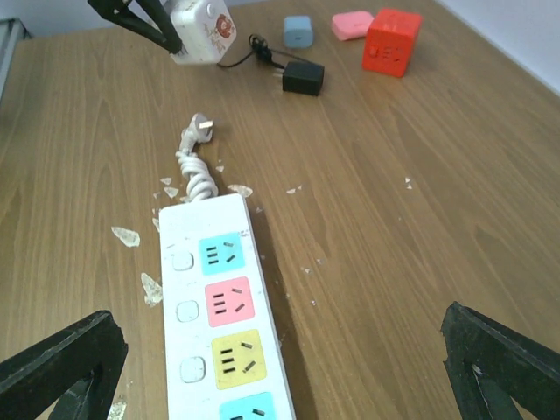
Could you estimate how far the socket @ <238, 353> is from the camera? 0.23 m
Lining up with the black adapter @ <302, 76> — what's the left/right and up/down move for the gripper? 0.03 m right / 0.03 m up
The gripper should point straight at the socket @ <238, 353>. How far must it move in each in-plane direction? 0.03 m left / 0.12 m down
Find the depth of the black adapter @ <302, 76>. 0.43 m
